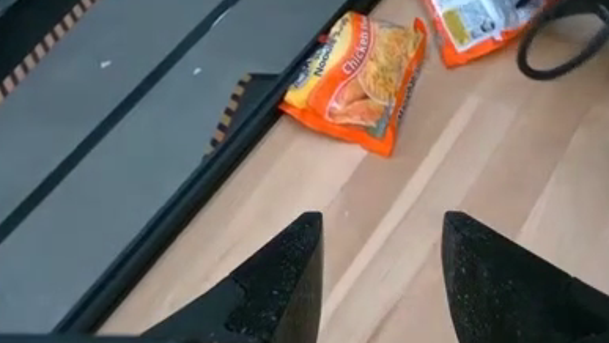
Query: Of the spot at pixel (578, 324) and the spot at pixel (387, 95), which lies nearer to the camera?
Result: the spot at pixel (578, 324)
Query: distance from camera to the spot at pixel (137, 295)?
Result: approx. 0.430 meters
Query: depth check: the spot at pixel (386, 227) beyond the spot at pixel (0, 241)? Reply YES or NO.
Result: NO
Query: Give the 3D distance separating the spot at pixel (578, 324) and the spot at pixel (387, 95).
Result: approx. 0.397 meters
